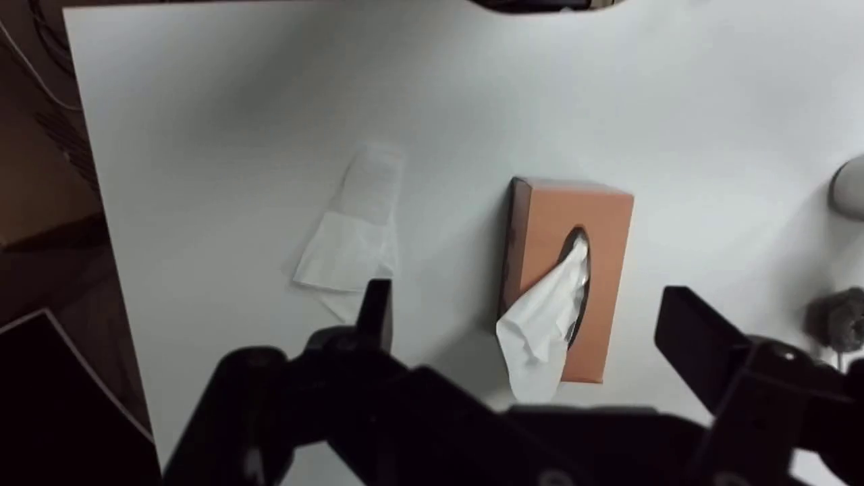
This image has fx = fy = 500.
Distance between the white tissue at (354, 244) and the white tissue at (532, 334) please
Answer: 29.4 centimeters
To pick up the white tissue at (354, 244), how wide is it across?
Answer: 10.9 centimeters
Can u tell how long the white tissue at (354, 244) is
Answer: 22.9 centimeters
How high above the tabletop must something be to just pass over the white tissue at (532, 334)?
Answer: 23.8 centimeters
